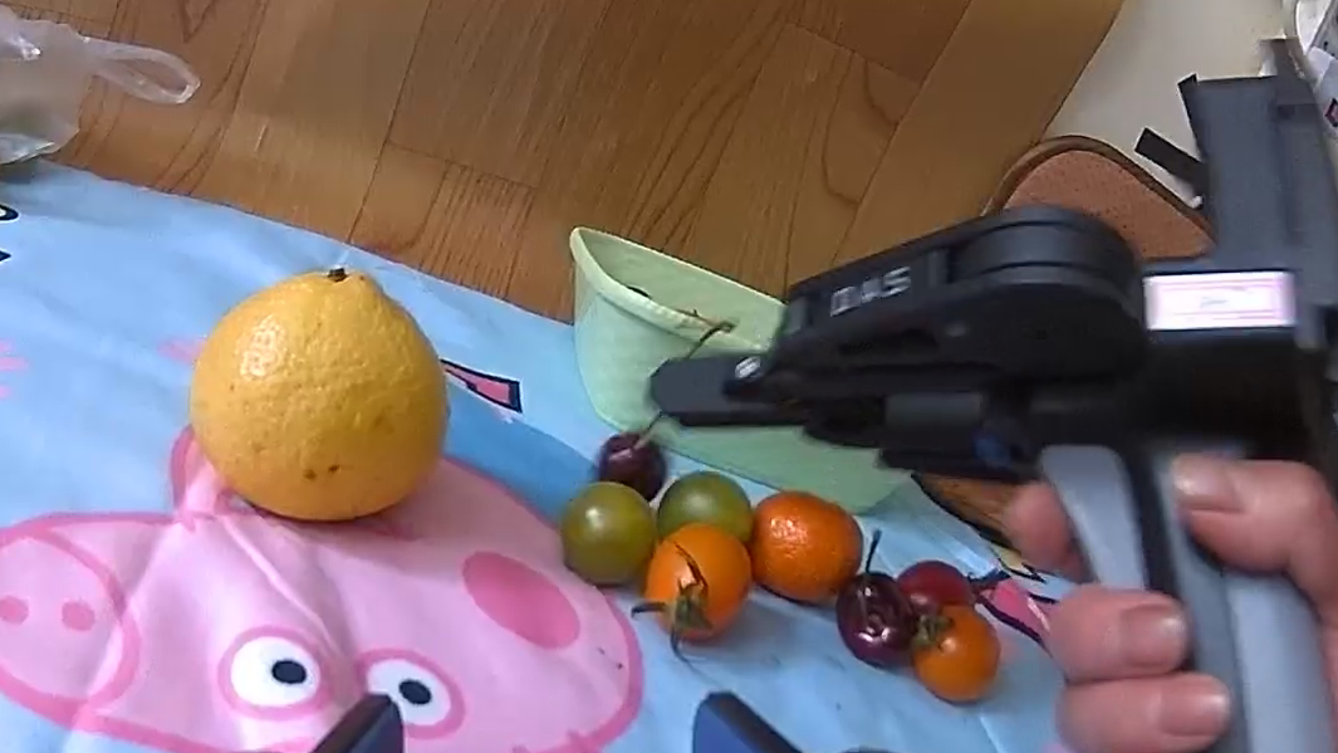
> In which direction, leftward or rightward from the camera, would a sideways sweep of the large yellow citrus fruit @ <319, 396> bring it into contact with the orange tomato @ <696, 583>?
A. rightward B. leftward
A.
> If a robot asked for the item further right, in the camera's view, chose wrongly, which did it take, the large yellow citrus fruit @ <319, 396> or the orange tomato @ <696, 583>?
A. the large yellow citrus fruit B. the orange tomato
A.
> If a camera held a short fixed distance away must tile images to capture a whole object, which of the large yellow citrus fruit @ <319, 396> or the orange tomato @ <696, 583> would need more tiles?
A. the orange tomato B. the large yellow citrus fruit
B.
> If you resized a life-size image of the large yellow citrus fruit @ <319, 396> to match the actual dimensions of the orange tomato @ <696, 583>, would you be enlarging it?
A. yes B. no
B.
